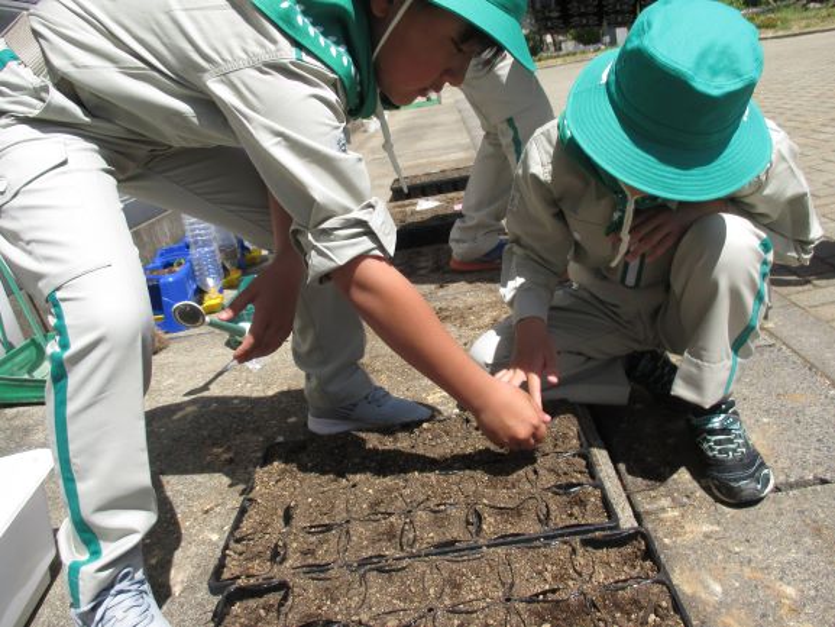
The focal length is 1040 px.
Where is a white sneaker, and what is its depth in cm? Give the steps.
Pixel: (366, 414)
Endpoints: (307, 422), (427, 407)
Size in the image = √((427 - 307)² + (422 - 407)²) = 121 px
True size ≈ 21.9 cm
Depth = focal length × true size / size in the image = 1040 × 21.9 / 121 = 188.2 cm
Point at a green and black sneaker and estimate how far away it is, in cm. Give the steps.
Pixel: (730, 455)
Endpoints: (706, 409), (751, 503)
Size in the image = √((751 - 706)² + (503 - 409)²) = 104 px
True size ≈ 16.2 cm
Depth = focal length × true size / size in the image = 1040 × 16.2 / 104 = 162.0 cm
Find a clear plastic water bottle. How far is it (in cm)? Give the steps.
Pixel: (203, 254)
Endpoints: (194, 217), (214, 293)
Size in the image = √((214 - 194)² + (293 - 217)²) = 79 px
True size ≈ 21.2 cm
Depth = focal length × true size / size in the image = 1040 × 21.2 / 79 = 279.1 cm
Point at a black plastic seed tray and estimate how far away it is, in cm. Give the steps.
Pixel: (408, 498)
Endpoints: (235, 522), (596, 475)
Size in the image = √((596 - 235)² + (522 - 475)²) = 364 px
True size ≈ 57.7 cm
Depth = focal length × true size / size in the image = 1040 × 57.7 / 364 = 164.9 cm
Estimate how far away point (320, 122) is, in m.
1.42
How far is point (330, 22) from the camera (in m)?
1.45
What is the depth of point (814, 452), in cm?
167.1
